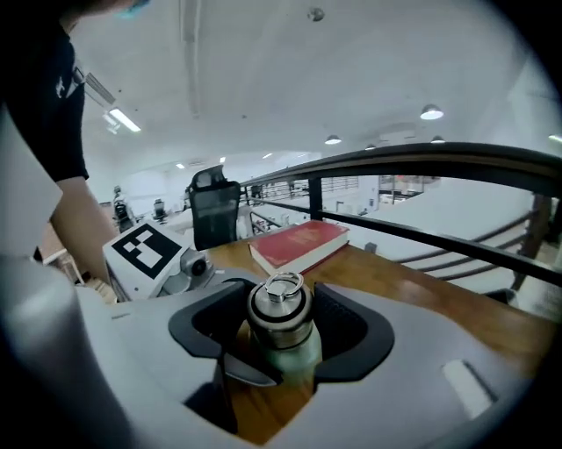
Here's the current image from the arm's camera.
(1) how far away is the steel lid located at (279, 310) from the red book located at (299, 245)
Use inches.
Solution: 10.1 inches
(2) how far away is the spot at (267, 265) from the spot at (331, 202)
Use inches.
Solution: 272.1 inches
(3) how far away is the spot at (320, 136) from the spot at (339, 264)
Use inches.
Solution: 231.0 inches
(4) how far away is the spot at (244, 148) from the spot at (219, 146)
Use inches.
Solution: 32.0 inches
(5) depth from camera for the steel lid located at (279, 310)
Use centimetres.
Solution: 8.0 centimetres
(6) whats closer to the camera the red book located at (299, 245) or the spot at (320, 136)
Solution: the red book located at (299, 245)
